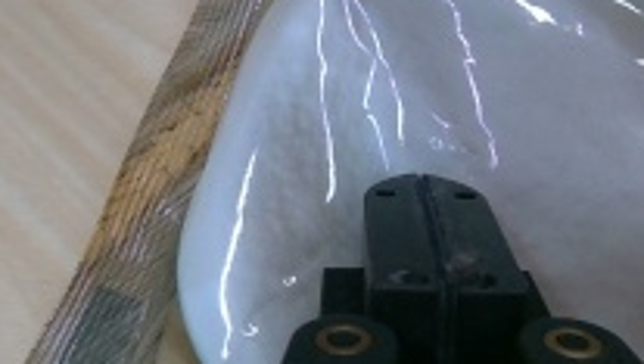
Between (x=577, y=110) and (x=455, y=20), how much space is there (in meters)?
0.028

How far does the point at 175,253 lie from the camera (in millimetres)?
115

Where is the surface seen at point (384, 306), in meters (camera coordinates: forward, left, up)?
(0.076, -0.007, -0.014)

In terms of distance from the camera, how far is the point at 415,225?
90 millimetres

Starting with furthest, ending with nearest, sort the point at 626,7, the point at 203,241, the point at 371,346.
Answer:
the point at 626,7 > the point at 203,241 > the point at 371,346

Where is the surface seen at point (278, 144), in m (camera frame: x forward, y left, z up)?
(0.117, 0.007, 0.006)

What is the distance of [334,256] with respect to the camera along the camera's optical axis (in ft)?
0.362

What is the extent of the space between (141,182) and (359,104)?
0.044 metres

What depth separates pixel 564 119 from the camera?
124 mm

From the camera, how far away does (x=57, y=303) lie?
0.126 m

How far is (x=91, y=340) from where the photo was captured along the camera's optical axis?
0.383ft

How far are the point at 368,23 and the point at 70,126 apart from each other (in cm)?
6.3

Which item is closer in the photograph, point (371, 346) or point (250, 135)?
point (371, 346)

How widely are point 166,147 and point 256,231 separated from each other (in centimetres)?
3.1

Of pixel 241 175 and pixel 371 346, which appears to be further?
pixel 241 175

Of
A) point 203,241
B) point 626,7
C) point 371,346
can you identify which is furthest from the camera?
point 626,7

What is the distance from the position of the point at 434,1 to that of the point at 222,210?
56 millimetres

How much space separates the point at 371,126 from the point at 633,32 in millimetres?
58

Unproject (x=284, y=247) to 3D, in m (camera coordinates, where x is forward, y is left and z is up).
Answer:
(0.109, 0.006, -0.010)

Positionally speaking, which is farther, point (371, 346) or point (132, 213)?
point (132, 213)

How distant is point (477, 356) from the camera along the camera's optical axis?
7.5 cm

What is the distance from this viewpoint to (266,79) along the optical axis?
120 mm

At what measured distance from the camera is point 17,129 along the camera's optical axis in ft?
0.448
